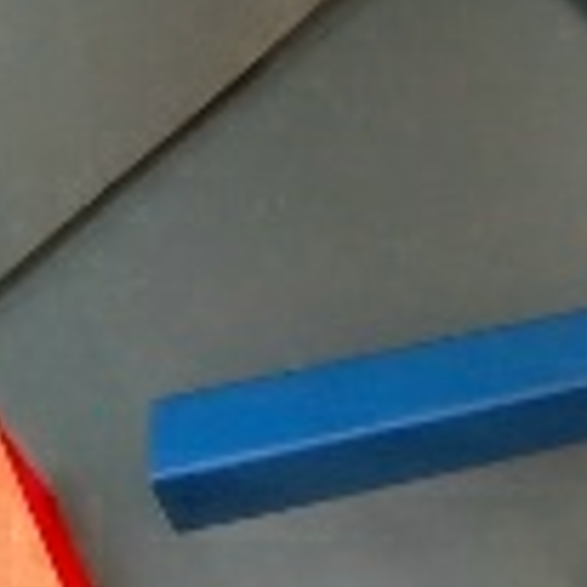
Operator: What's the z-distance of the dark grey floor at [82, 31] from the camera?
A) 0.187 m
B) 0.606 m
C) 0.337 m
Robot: C) 0.337 m
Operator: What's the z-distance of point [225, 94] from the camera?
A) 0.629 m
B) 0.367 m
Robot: B) 0.367 m
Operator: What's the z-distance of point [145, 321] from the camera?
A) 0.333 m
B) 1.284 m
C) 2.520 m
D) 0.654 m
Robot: A) 0.333 m
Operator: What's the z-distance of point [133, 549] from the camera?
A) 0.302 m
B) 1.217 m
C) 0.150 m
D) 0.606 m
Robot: A) 0.302 m
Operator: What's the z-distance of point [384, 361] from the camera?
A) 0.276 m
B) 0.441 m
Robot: A) 0.276 m
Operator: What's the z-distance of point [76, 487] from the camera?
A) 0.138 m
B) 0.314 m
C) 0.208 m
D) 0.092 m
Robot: B) 0.314 m
